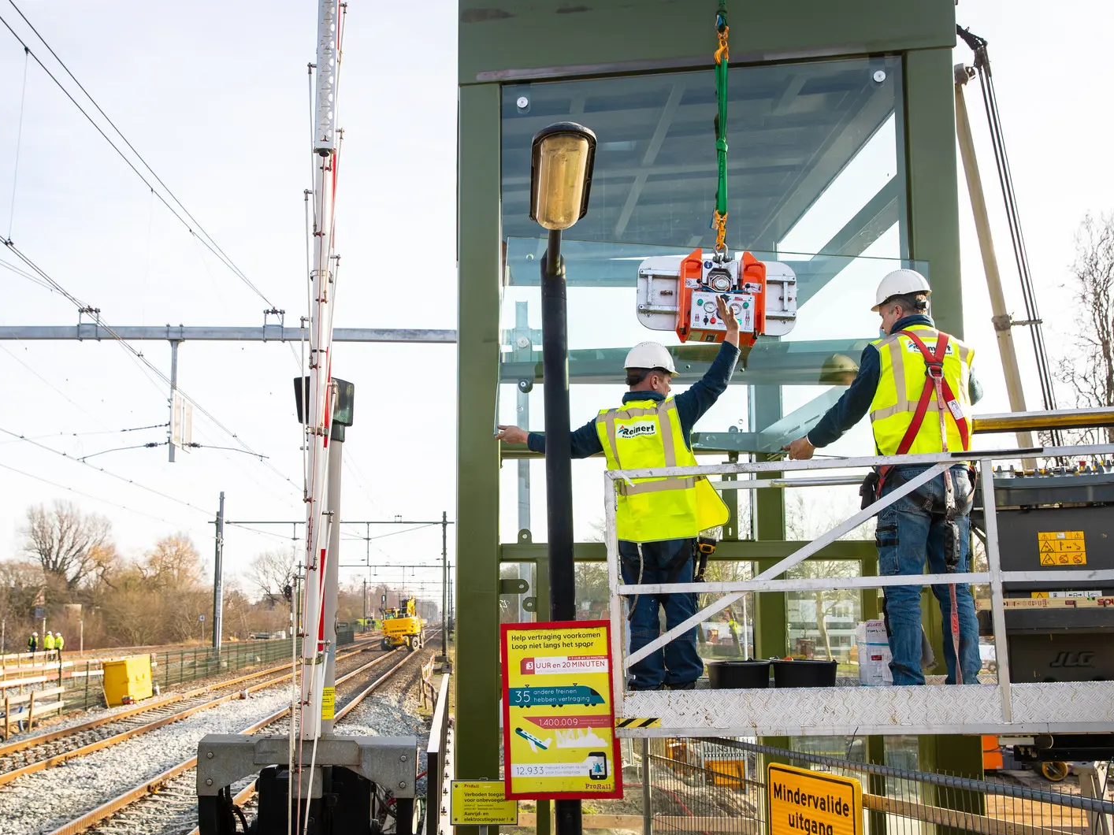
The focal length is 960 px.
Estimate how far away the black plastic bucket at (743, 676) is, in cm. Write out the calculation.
Edge pixels: (708, 675), (770, 673)
True span ≈ 30.5 cm
Span in the image = sqrt((770 - 708)^2 + (675 - 673)^2) = 62 px
Depth = focal length * true span / span in the image = 960 * 30.5 / 62 = 472.3 cm
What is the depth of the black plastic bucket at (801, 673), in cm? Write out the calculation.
Edge pixels: (774, 673), (836, 673)
True span ≈ 30.9 cm
Span in the image = 836 - 774 = 62 px
Depth = focal length * true span / span in the image = 960 * 30.9 / 62 = 478.5 cm
